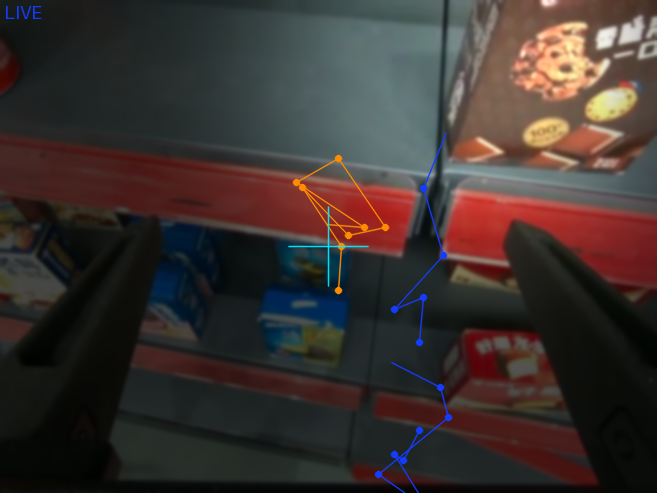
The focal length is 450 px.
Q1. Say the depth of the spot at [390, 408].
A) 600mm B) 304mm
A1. A

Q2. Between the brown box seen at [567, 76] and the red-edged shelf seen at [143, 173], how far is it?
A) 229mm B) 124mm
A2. A

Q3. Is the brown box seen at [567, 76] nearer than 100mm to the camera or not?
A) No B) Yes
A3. A

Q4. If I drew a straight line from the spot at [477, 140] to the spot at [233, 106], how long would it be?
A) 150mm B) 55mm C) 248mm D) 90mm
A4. A

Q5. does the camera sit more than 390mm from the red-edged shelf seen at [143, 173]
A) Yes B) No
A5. B

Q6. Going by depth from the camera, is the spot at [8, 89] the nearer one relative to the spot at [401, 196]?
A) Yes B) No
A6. B

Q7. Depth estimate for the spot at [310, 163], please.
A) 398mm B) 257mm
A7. B

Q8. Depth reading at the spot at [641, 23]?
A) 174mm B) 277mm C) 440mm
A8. A

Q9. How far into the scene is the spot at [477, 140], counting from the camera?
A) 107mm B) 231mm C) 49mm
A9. B

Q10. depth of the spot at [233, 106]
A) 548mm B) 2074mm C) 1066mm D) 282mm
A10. D

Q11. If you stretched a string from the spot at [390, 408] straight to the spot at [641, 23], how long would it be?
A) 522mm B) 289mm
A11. A

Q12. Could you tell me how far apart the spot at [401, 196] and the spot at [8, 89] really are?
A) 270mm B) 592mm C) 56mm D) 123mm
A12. A

